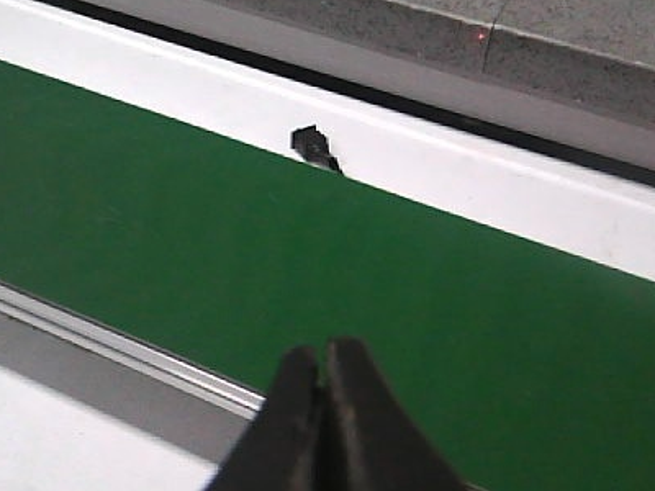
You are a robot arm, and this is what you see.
nearer item, the point at (172, 454) vs the point at (287, 99): the point at (172, 454)
range the point at (516, 295) to the point at (172, 454): 184 millimetres
lens-to-point at (118, 337) distance: 362 millimetres
